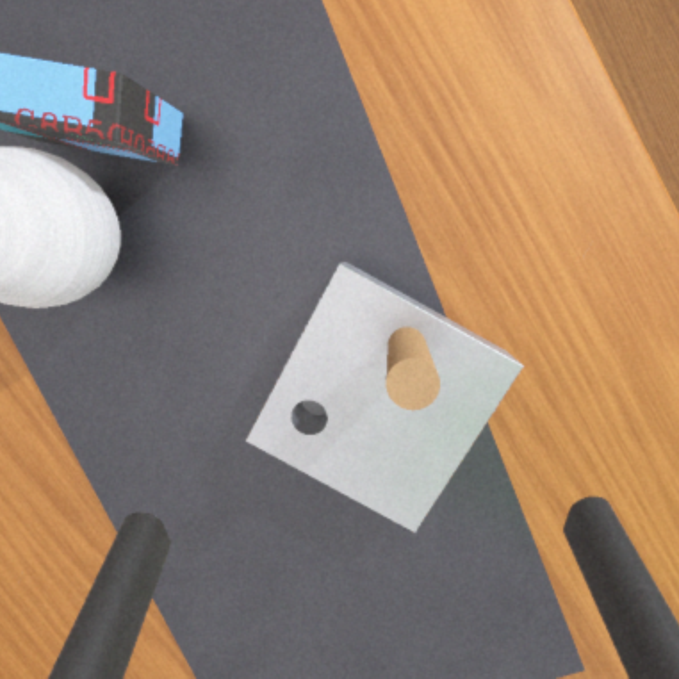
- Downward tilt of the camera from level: 77°
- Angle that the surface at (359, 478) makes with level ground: 0°
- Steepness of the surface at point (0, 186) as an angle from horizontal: 35°
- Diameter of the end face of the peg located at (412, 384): 0.016 meters
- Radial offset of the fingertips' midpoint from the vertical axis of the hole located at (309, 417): 0.030 meters
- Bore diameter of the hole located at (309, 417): 0.017 meters
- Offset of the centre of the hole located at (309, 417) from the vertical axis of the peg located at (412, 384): 0.055 meters
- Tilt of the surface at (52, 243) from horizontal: 50°
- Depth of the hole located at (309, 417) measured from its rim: 0.026 meters
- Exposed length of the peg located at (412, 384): 0.059 meters
